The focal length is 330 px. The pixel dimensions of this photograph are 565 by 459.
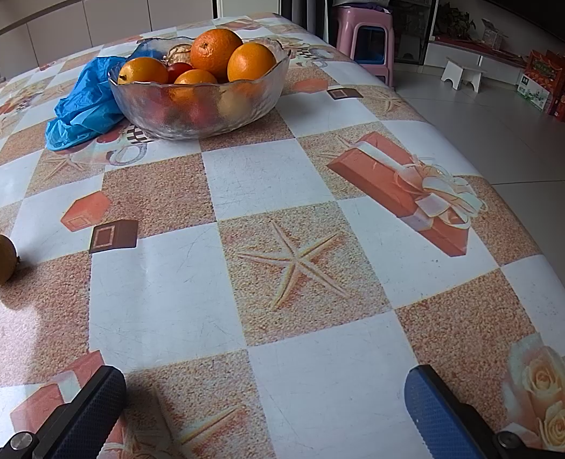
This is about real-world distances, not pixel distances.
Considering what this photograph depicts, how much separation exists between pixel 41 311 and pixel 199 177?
0.111 meters

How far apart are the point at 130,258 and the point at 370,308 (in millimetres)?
109

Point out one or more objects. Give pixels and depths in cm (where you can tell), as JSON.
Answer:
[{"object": "crumpled blue bag", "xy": [83, 110], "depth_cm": 21.2}, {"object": "glass bowl", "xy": [199, 110]}]

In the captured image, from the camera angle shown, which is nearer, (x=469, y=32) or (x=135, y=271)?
(x=135, y=271)

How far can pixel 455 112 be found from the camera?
1590mm

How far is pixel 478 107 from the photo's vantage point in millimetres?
1712

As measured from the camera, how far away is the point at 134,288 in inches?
5.13

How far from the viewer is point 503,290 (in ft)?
0.432

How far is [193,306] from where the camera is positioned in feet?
0.414

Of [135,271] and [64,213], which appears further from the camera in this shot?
[64,213]

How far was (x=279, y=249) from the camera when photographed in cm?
14.8

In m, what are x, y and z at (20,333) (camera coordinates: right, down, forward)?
(-0.118, 0.043, 0.109)

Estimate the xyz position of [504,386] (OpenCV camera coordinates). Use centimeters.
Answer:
(9.3, 5.9, 10.2)

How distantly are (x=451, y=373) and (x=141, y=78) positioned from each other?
23.6 cm

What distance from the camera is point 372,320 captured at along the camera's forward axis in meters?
0.124

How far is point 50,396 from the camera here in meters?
0.093

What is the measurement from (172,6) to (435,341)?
160.4 centimetres

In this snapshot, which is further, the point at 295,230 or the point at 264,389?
the point at 295,230
